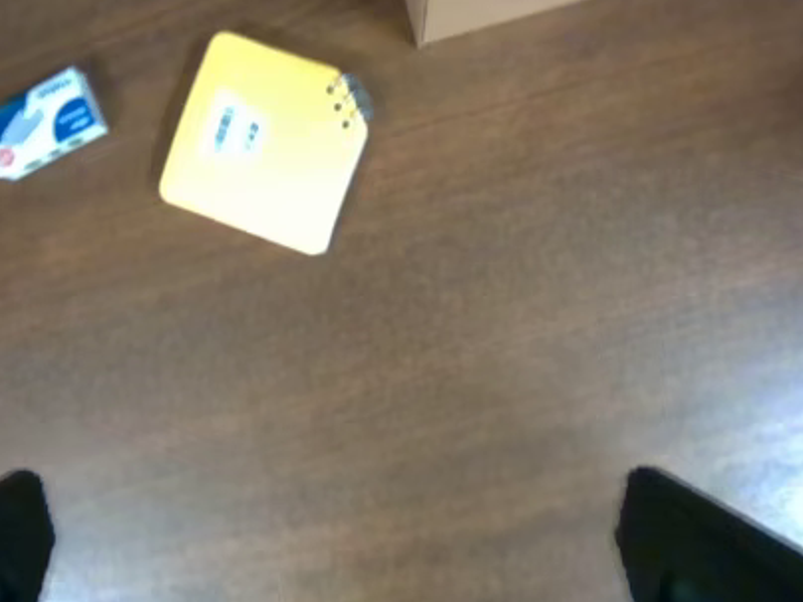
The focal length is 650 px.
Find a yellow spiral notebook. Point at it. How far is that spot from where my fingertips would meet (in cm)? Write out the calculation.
Where the fingertips would meet: pixel (337, 501), depth: about 9.5 cm
Yellow spiral notebook: pixel (273, 124), depth: about 28.2 cm
Ahead = object depth - fingertip depth = 28.2 - 9.5 = 18.7 cm
Right of the fingertips: about -3.0 cm
Down from the fingertips: about -9.9 cm
Distance = sqrt(ahead^2 + right^2 + down^2) = sqrt(18.7^2 + (-3.0)^2 + (-9.9)^2) = 21.4 cm
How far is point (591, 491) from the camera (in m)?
0.287
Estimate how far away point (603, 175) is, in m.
0.286
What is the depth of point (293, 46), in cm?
29.6
